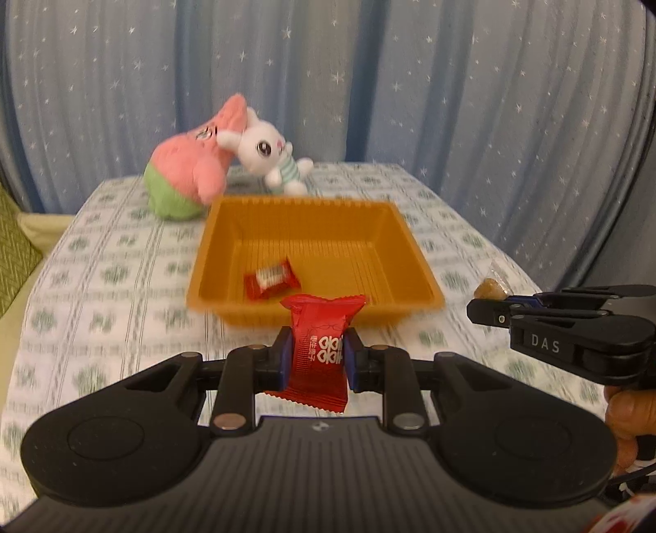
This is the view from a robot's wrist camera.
deeper object, the orange plastic tray located at (x=414, y=262) vs the red snack packet located at (x=321, y=348)	the orange plastic tray
est. distance the orange plastic tray located at (x=414, y=262) to the white rabbit plush located at (x=268, y=158)	300 millimeters
the white rabbit plush located at (x=268, y=158) observed depth	499 millimeters
